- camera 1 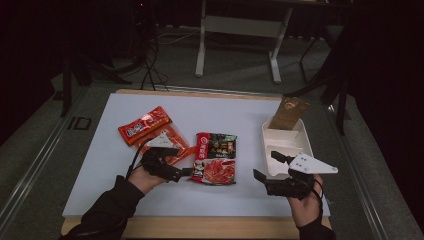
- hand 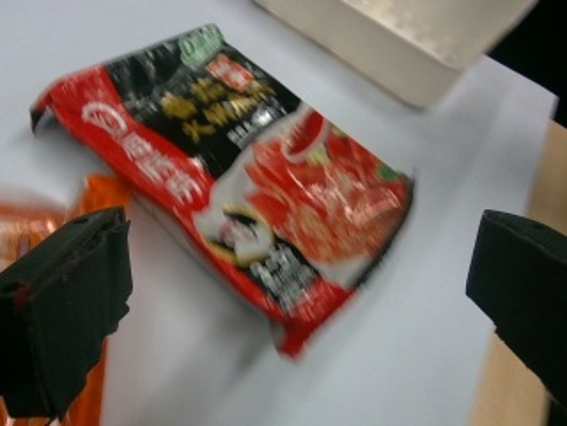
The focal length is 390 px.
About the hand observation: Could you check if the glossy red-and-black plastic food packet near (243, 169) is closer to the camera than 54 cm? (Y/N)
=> Y
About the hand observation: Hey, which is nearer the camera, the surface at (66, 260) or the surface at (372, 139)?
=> The surface at (66, 260)
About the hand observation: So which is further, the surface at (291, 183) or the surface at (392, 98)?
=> The surface at (392, 98)
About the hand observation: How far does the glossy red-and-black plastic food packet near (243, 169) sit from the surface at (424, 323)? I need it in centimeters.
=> Roughly 14 cm
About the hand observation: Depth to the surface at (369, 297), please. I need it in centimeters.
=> Roughly 23 cm
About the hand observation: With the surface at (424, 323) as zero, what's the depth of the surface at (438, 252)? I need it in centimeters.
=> Roughly 3 cm
